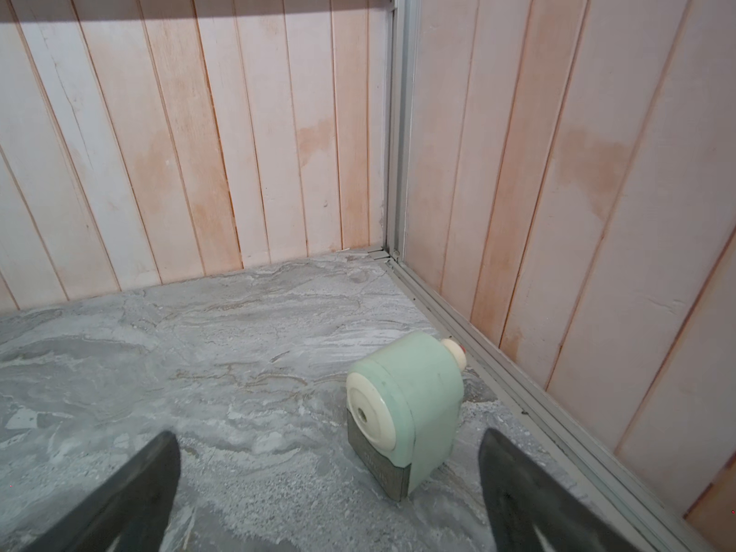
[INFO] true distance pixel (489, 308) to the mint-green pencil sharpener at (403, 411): 25.6 cm.
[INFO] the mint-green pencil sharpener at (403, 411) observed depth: 18.2 cm.
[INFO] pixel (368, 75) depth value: 47.4 cm.
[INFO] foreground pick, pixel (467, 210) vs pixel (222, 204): Pixel (467, 210).
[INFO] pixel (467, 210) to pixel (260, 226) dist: 32.4 cm.
